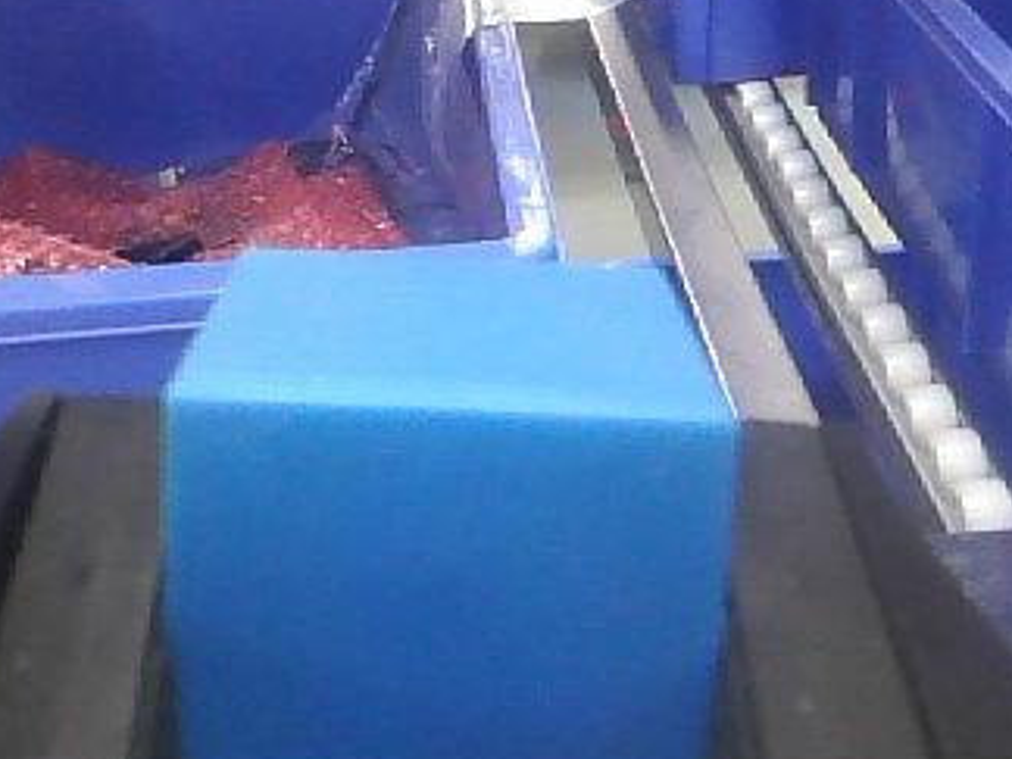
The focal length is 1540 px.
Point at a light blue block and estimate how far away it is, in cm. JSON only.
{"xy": [448, 632], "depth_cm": 9.5}
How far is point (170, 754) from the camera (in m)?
0.093
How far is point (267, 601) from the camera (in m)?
0.093
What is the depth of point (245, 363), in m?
0.091
